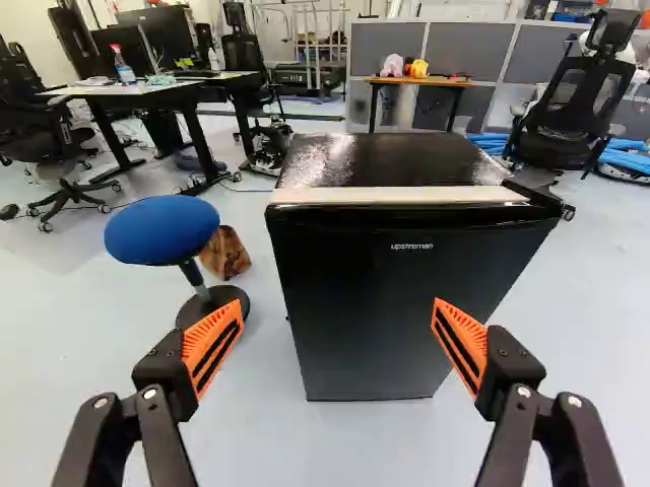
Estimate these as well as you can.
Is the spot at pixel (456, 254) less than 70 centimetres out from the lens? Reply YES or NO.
YES

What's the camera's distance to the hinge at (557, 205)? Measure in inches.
14.6

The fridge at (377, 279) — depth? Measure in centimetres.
45.1

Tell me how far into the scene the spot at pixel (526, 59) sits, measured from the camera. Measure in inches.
91.0

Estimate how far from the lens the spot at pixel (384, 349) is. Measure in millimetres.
627

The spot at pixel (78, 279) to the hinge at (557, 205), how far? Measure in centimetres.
206.4

